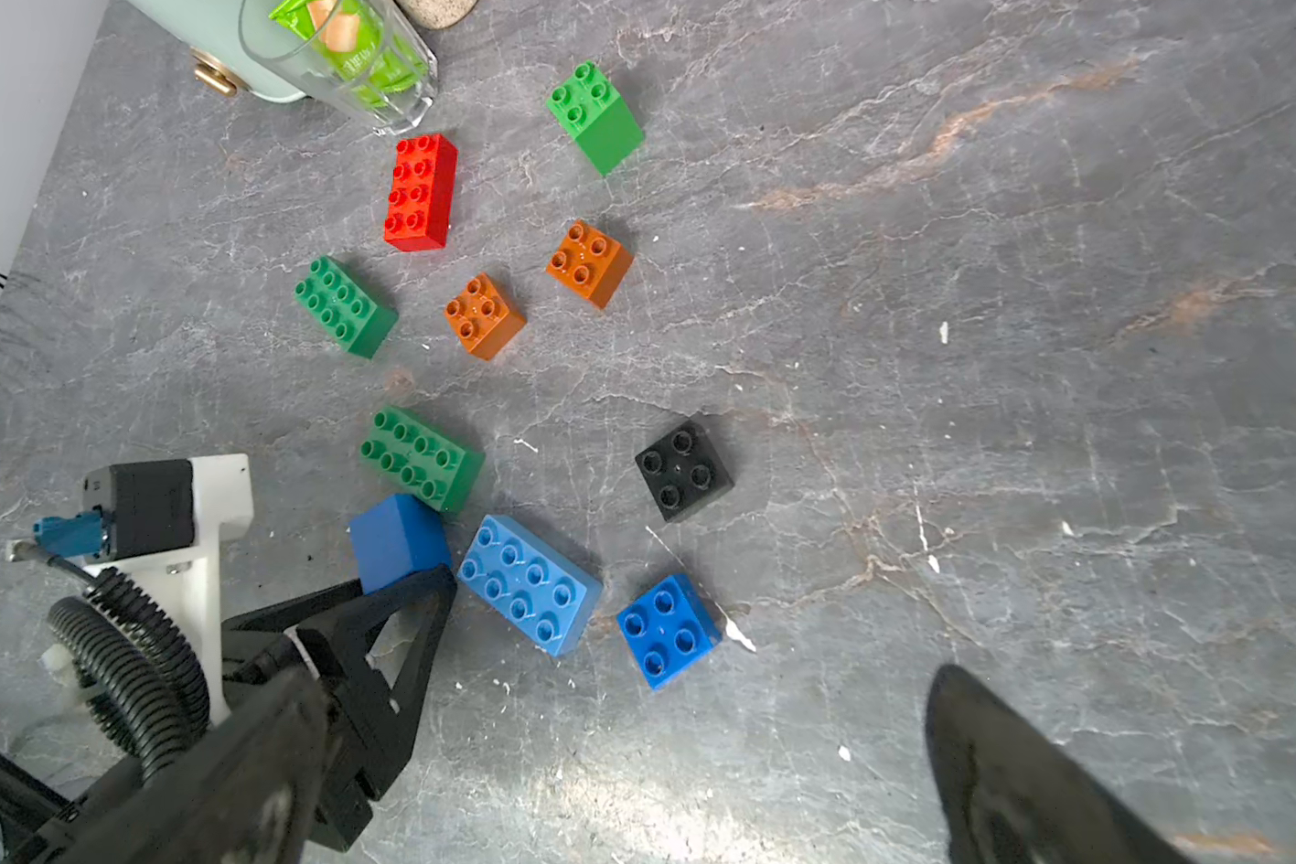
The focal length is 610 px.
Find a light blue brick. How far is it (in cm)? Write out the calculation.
Position in the image: (518, 574)
Endpoints: (472, 543), (586, 627)
Size in the image = sqrt((586 - 472)^2 + (627 - 543)^2) = 142 px
True size: about 6.7 cm
Distance = focal length * true size / size in the image = 610 * 6.7 / 142 = 28.8 cm
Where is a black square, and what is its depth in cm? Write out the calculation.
Position in the image: (682, 468)
Endpoints: (649, 487), (714, 451)
Size in the image = sqrt((714 - 649)^2 + (487 - 451)^2) = 74 px
True size: about 3.3 cm
Distance = focal length * true size / size in the image = 610 * 3.3 / 74 = 27.2 cm
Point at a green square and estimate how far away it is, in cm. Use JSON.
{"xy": [359, 323], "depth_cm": 36.4}
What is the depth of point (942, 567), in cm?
24.5
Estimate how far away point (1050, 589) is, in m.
0.231
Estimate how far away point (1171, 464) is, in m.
0.227
